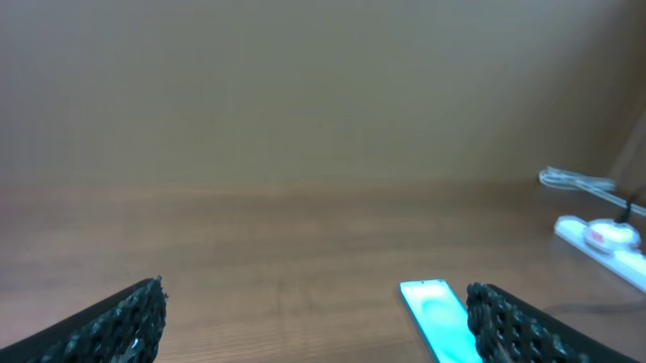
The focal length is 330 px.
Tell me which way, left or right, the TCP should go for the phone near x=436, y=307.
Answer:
The lateral correction needed for the phone near x=436, y=307 is to the right.
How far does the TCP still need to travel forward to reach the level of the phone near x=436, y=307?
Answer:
The approach depth from the fingertips to the phone near x=436, y=307 is about 21.8 cm.
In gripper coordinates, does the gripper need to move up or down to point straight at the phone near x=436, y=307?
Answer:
For pointing at the phone near x=436, y=307, the required vertical shift in the gripper's own frame is down.
